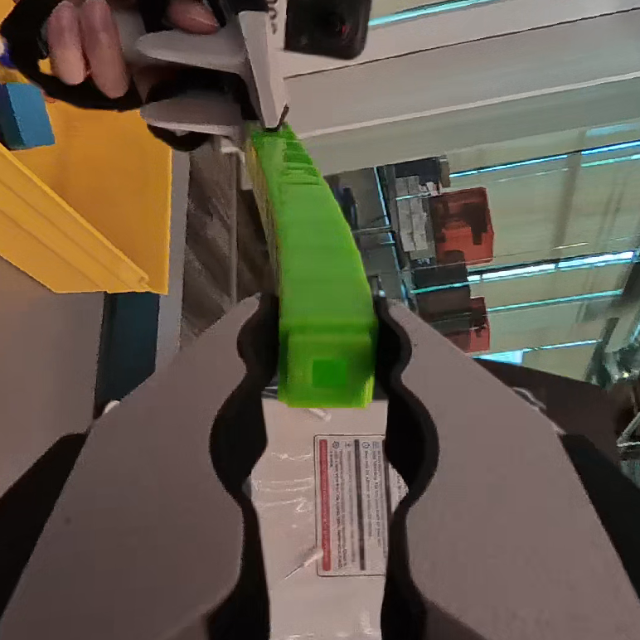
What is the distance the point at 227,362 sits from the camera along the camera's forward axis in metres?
0.109

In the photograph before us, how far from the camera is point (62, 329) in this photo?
60.4cm

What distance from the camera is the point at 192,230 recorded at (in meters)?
3.097

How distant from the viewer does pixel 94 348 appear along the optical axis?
65.1 cm

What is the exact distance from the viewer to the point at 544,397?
0.689m

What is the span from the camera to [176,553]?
0.075 meters

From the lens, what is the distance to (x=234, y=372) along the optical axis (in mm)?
107

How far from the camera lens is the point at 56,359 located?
58.8cm

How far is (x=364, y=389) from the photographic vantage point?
132 millimetres
